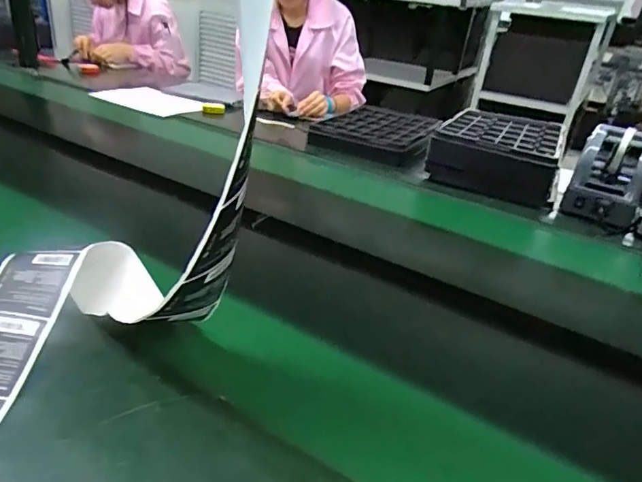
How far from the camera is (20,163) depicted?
97.7cm

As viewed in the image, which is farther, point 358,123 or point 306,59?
point 306,59

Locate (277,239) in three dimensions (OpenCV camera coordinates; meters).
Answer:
(-0.066, -0.002, 0.759)

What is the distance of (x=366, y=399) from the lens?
0.474 metres

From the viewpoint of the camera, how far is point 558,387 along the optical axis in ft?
2.038

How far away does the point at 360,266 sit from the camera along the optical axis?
2.328 feet

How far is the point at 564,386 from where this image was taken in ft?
2.034

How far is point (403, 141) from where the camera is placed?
1184mm

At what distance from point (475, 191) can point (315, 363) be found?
2.162ft

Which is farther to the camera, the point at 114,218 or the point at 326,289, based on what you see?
the point at 114,218

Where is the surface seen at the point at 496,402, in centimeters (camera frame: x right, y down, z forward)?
(21.5, 19.7, 63.3)

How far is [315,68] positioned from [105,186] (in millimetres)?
976

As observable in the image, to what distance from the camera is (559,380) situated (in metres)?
0.620

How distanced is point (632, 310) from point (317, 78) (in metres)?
1.225

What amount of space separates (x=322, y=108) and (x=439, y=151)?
0.520 metres

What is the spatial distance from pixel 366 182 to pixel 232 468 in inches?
30.18

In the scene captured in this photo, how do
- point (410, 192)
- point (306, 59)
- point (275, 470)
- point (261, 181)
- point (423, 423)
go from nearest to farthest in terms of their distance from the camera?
point (275, 470), point (423, 423), point (261, 181), point (410, 192), point (306, 59)

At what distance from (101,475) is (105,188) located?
0.690 m

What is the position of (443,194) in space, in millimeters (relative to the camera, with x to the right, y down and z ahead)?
(250, -96, 1050)

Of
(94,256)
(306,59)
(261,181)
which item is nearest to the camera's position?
(94,256)

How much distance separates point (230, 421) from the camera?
1.426 ft

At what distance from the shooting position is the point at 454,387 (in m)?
0.627

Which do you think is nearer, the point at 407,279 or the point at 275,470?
the point at 275,470
